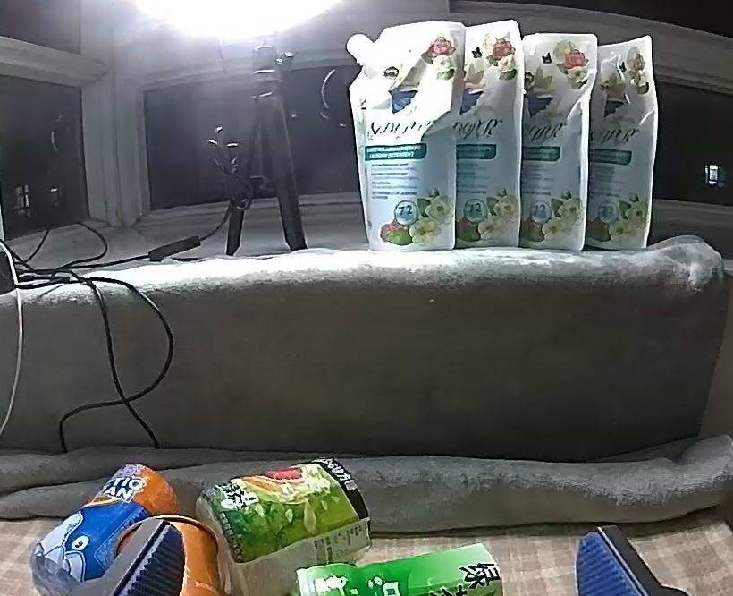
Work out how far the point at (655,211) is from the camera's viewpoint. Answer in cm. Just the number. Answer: 113.8
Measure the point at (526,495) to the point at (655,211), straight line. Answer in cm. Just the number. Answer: 99.7
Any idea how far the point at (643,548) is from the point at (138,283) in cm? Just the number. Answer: 45.4
